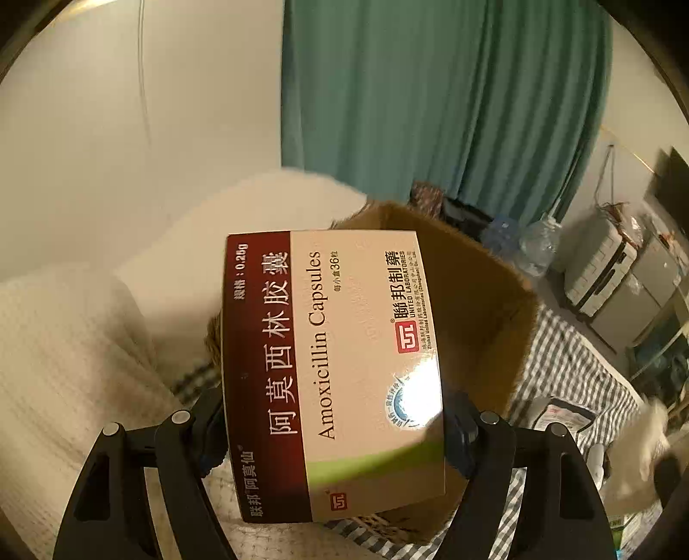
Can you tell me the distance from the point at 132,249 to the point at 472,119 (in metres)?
1.985

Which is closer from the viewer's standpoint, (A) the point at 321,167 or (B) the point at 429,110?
(A) the point at 321,167

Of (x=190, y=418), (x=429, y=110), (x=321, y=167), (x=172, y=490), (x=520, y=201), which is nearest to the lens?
(x=172, y=490)

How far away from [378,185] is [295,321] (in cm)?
114.1

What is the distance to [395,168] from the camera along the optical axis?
1087mm

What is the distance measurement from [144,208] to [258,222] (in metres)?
0.257

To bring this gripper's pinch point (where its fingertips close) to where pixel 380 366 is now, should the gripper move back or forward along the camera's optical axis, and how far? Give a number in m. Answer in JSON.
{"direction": "back", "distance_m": 0.049}

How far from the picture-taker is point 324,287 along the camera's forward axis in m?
0.084

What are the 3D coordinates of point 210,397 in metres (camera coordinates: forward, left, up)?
(0.082, 0.044, -0.036)

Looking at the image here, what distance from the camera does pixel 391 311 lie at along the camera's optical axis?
85mm

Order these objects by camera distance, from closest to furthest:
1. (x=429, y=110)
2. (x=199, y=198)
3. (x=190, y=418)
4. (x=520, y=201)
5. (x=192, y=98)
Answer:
(x=190, y=418), (x=192, y=98), (x=199, y=198), (x=429, y=110), (x=520, y=201)

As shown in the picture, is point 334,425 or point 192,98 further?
point 192,98

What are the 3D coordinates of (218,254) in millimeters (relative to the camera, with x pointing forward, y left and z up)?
(433, 204, 71)

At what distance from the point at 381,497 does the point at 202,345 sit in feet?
1.039

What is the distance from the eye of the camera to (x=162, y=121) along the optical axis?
1.133 ft

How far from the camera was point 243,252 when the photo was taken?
85mm

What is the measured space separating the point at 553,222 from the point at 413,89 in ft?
3.206

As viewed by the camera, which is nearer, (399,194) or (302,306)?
(302,306)

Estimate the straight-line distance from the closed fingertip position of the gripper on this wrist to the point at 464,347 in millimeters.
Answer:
262

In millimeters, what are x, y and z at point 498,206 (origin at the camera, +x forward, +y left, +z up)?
(1629, -1221, 653)

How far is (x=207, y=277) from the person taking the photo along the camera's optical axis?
0.398 metres

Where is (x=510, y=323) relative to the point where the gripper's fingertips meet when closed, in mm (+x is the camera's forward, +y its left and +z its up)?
(122, -198, 2)

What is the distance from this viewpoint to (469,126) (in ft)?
4.592

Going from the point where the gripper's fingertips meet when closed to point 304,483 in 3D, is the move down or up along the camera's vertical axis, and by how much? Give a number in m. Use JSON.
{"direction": "down", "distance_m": 0.024}

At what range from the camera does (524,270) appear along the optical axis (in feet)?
3.966

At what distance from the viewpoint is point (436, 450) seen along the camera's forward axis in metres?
0.076

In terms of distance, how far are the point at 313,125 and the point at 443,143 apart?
1164 millimetres
